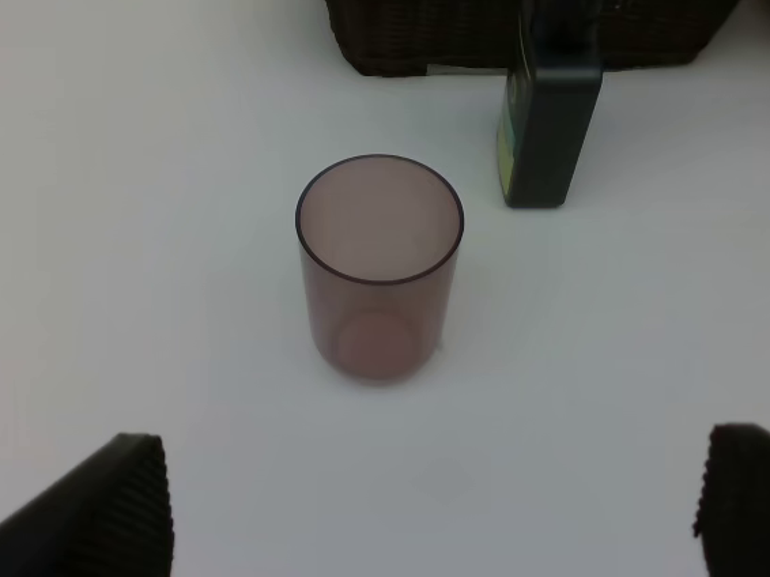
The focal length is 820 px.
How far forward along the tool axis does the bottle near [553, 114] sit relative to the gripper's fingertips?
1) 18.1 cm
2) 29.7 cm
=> 2)
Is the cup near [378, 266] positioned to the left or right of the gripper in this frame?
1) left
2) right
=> 1)
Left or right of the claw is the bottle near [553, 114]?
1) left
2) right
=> 2)
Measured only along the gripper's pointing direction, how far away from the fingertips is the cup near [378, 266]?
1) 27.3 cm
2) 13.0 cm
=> 1)
